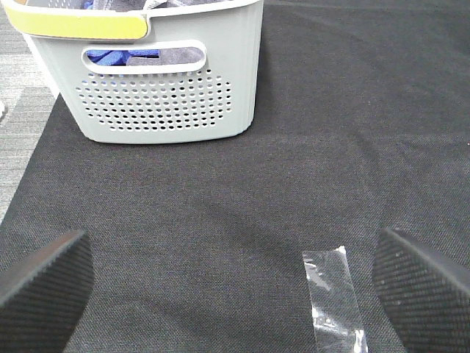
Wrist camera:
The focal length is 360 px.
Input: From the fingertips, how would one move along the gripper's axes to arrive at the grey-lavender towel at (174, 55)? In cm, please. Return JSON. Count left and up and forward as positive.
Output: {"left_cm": 5.5, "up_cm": 4.1, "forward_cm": 27.8}
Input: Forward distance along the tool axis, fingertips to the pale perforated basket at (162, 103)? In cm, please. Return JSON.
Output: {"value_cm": 30.6}
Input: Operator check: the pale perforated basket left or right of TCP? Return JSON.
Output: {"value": "left"}
